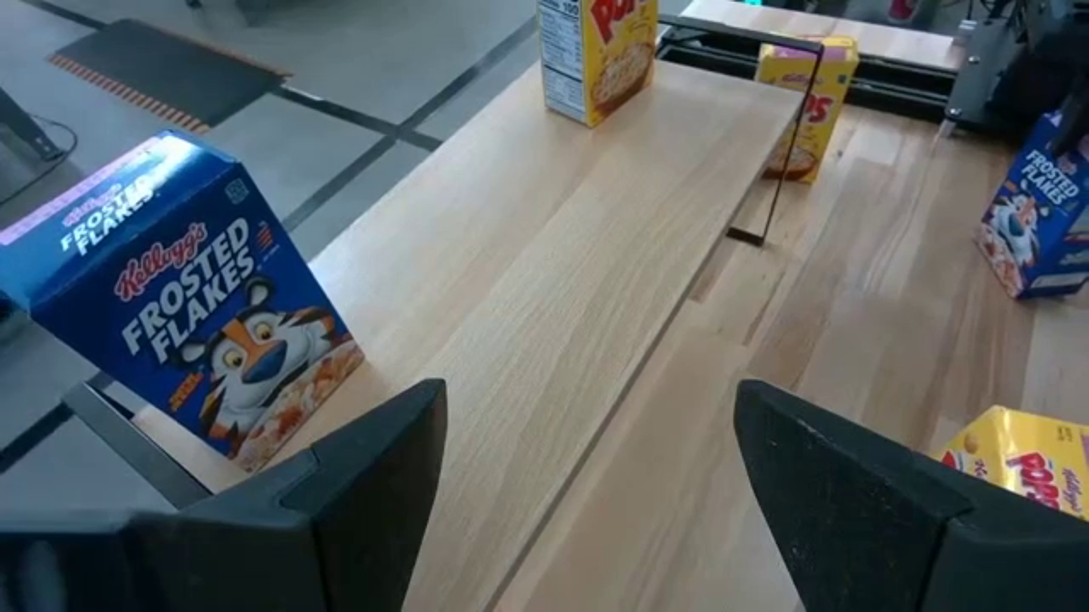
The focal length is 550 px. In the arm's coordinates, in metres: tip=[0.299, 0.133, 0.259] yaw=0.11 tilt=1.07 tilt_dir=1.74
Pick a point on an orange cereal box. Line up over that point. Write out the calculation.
Orange cereal box: pixel (1018, 449)
Spot straight below the gripper: below the picture
Error right in the picture ≈ 0.178 m
Error up in the picture ≈ 0.052 m
Picture right, in the arm's axes = (cos(yaw), sin(yaw)) = (cos(0.11), sin(0.11)) = (0.994, 0.110)
Picture up, in the arm's axes = (-sin(yaw), cos(yaw)) = (-0.110, 0.994)
Move = error right · picture right + error up · picture up = 0.178 · (0.994, 0.110) + 0.052 · (-0.110, 0.994) = (0.171, 0.071) m
New position = tip + move = (0.299, 0.133) + (0.171, 0.071) = (0.470, 0.204) m
Distance to move = √(0.171² + 0.071²) = 0.185 m
Lined up to begin with (within 0.02 m)? 0.185 ≥ 0.02, so no
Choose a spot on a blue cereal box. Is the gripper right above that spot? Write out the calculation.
Blue cereal box: pixel (153, 266)
Spot straight below the gripper: below the picture
Error right in the picture ≈ -0.135 m
Error up in the picture ≈ 0.064 m
Picture right, in the arm's axes = (cos(yaw), sin(yaw)) = (cos(0.11), sin(0.11)) = (0.994, 0.110)
Picture up, in the arm's axes = (-sin(yaw), cos(yaw)) = (-0.110, 0.994)
Move = error right · picture right + error up · picture up = -0.135 · (0.994, 0.110) + 0.064 · (-0.110, 0.994) = (-0.141, 0.049) m
New position = tip + move = (0.299, 0.133) + (-0.141, 0.049) = (0.158, 0.182) m
Distance to move = √((-0.141)² + 0.049²) = 0.149 m
Lined up (within 0.02 m)? 0.149 ≥ 0.02, so no
